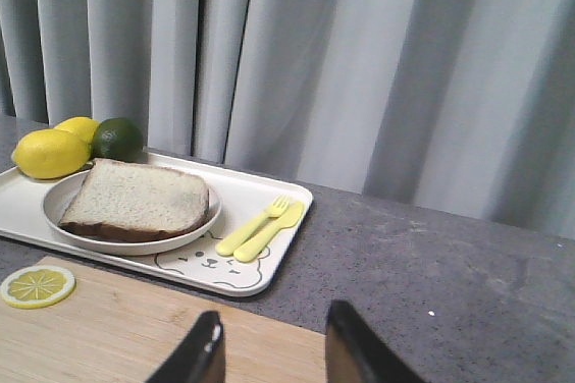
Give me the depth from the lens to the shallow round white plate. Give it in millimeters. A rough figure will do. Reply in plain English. The depth of the shallow round white plate is 578 millimeters.
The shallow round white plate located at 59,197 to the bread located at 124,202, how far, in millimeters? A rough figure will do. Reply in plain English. Measured point to point, the shallow round white plate located at 59,197 and the bread located at 124,202 are 99 millimeters apart.
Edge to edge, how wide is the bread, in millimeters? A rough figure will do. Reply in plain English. Edge to edge, the bread spans 137 millimeters.
